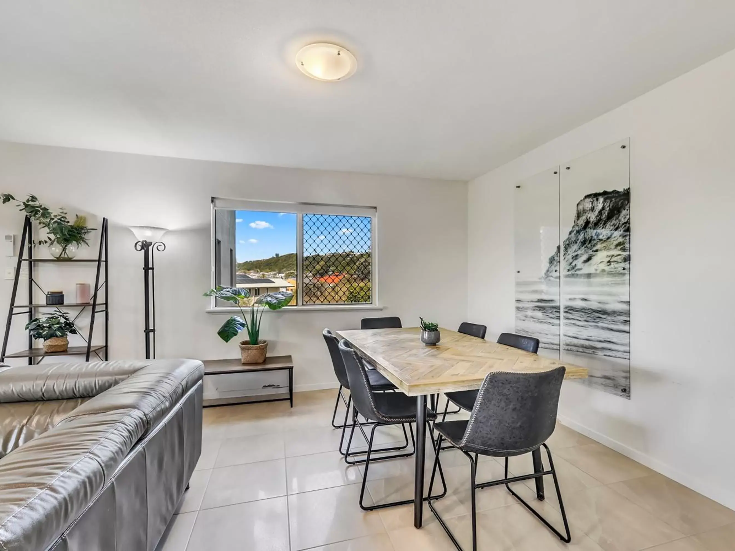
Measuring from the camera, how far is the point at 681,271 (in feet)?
6.69

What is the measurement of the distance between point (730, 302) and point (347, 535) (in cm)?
233

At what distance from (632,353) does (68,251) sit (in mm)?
4718

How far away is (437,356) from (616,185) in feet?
5.90

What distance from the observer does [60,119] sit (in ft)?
9.10

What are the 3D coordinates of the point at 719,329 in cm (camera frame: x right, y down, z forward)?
(195, 30, 186)

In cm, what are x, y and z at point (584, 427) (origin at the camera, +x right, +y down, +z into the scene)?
(173, 121, 273)

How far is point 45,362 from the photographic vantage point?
313 centimetres

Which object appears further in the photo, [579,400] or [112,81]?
[579,400]

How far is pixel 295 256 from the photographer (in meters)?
3.98

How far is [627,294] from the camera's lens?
7.69 feet

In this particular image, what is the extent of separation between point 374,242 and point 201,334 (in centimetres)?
208

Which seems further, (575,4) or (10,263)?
(10,263)

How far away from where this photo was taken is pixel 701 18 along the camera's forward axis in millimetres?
1574

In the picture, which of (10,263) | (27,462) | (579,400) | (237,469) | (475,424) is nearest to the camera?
(27,462)

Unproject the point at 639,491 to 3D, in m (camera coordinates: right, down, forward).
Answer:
(1.57, 1.25, 1.96)

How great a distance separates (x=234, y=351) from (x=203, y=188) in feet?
5.58

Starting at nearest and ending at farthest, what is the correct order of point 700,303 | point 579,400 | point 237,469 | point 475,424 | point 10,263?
1. point 475,424
2. point 700,303
3. point 237,469
4. point 579,400
5. point 10,263

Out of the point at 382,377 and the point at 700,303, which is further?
the point at 382,377

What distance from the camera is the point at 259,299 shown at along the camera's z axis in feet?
11.7

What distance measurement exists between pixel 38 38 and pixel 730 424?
4.10 metres

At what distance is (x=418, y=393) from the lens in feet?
4.95

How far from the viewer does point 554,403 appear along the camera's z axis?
158cm
